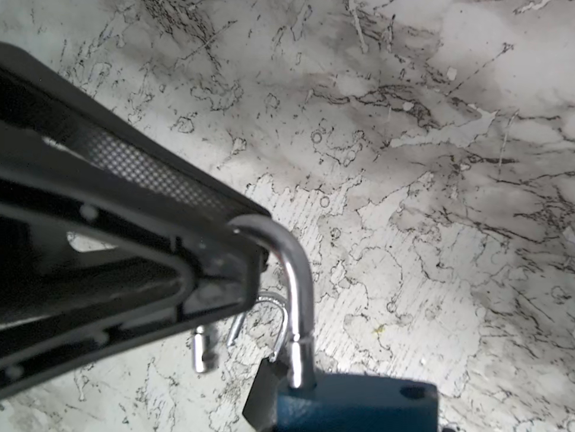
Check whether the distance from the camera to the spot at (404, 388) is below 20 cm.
Yes.
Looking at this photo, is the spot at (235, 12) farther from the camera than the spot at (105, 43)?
No.
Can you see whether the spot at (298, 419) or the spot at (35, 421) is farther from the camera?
The spot at (35, 421).
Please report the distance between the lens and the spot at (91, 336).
About 9.5 cm.
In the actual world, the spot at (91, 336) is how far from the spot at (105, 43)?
About 23.4 cm.
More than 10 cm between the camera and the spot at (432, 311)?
Yes.
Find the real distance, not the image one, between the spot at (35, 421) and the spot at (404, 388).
About 27.8 cm.
